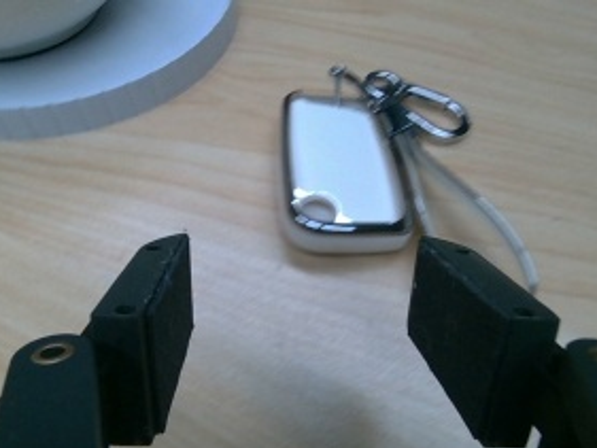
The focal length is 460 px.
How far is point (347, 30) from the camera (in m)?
0.221
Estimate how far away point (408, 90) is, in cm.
19.4
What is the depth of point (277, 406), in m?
0.127
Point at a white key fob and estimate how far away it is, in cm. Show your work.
Location: (345, 215)
Edges: (283, 171), (398, 171)
Size in pixels = 398 - 283 = 115 px
Actual size ~ 3.9 cm
Depth = focal length * actual size / size in pixels = 460 * 3.9 / 115 = 15.6 cm
